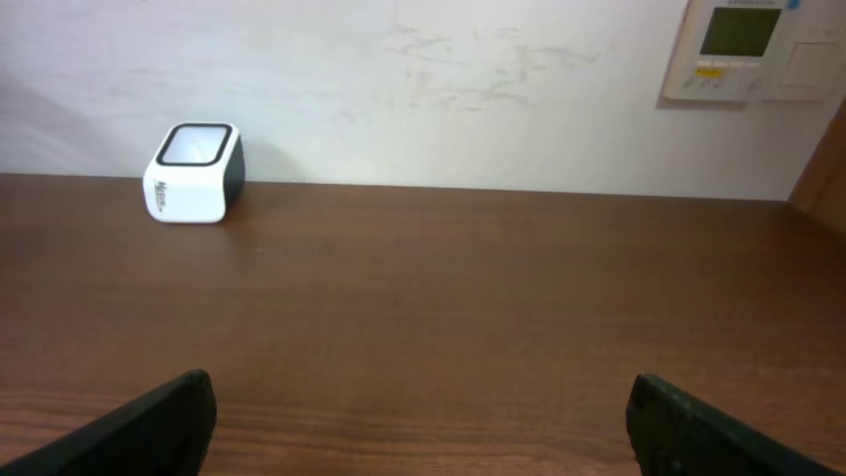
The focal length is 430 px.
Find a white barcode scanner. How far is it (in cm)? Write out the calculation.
Location: (194, 169)
Edge pixels: (146, 173), (245, 173)
Span in pixels = 245 − 146 = 99 px
Physical span ≈ 11.9 cm
Distance from the camera = focal length × physical span ÷ span in pixels = 430 × 11.9 ÷ 99 = 51.7 cm
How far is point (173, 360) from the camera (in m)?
0.322
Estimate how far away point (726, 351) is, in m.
0.351
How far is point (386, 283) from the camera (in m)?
0.419
